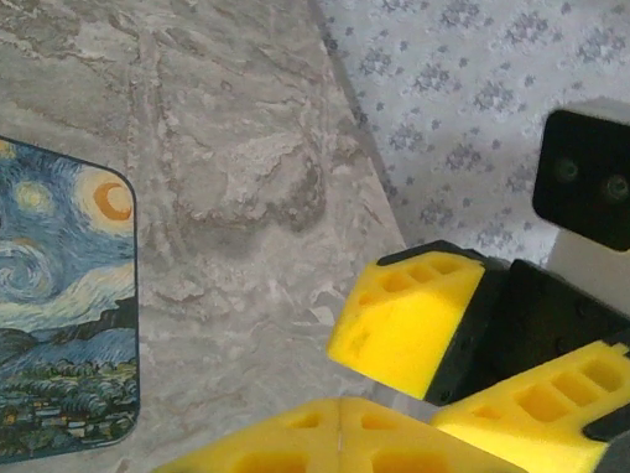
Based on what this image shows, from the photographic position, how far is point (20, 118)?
0.29 metres

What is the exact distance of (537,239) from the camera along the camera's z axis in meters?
0.63

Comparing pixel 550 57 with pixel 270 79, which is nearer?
pixel 270 79

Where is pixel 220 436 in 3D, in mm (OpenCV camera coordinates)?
(-65, 138, 334)

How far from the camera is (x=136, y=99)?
370mm

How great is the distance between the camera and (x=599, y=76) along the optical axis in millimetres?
555

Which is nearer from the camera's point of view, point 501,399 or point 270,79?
point 501,399

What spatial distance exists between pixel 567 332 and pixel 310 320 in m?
0.30

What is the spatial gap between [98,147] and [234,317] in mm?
155

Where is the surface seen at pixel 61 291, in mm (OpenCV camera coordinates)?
(-107, 23, 206)

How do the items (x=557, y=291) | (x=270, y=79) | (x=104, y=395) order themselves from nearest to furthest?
(x=557, y=291) < (x=104, y=395) < (x=270, y=79)

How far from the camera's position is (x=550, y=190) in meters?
0.17

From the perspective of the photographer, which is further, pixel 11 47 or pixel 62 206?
pixel 11 47

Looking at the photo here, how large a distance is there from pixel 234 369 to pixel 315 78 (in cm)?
38.1

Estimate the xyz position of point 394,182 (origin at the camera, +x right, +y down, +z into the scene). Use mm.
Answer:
(117, -79, 717)

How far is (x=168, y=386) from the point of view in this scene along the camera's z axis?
0.32 m

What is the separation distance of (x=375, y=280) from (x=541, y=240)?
54.1 cm

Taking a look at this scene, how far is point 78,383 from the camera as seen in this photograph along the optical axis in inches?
7.88

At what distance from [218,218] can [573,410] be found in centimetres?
32.3

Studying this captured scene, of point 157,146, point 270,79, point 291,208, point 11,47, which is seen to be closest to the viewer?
point 11,47

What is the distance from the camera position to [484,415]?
0.12m

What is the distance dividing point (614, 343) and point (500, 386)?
0.139 feet

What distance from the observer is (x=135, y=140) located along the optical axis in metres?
0.36
